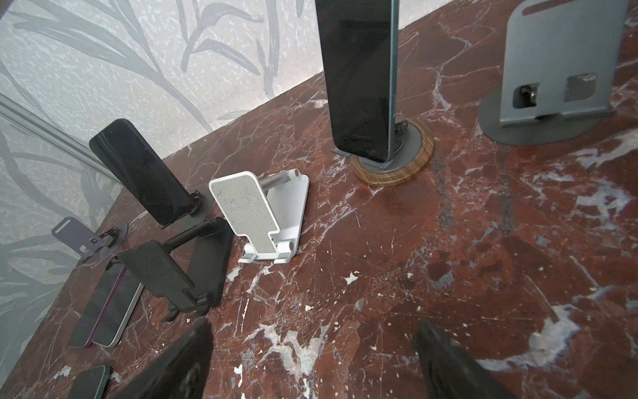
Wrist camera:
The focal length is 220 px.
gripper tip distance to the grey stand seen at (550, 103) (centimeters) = 23.2
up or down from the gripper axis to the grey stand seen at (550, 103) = up
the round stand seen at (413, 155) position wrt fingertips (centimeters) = 11.1 right, 2.1 up and 16.8 forward
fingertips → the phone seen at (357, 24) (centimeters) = 18.6
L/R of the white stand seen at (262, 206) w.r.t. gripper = left
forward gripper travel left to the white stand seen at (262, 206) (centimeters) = 13.5
